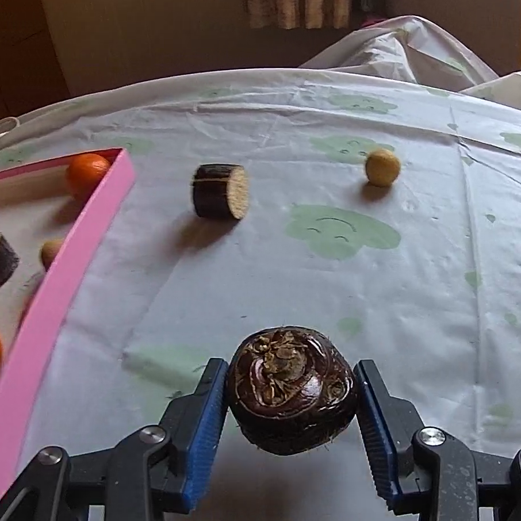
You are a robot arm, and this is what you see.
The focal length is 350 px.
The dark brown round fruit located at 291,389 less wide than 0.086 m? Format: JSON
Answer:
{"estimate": true}
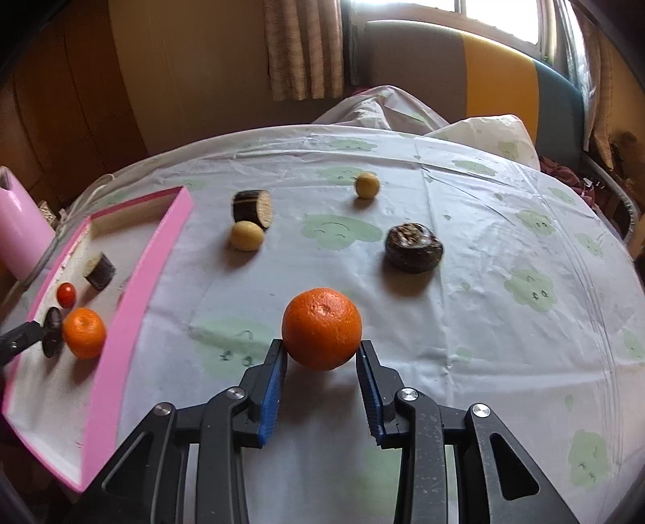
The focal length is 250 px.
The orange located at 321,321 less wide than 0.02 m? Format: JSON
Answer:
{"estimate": false}
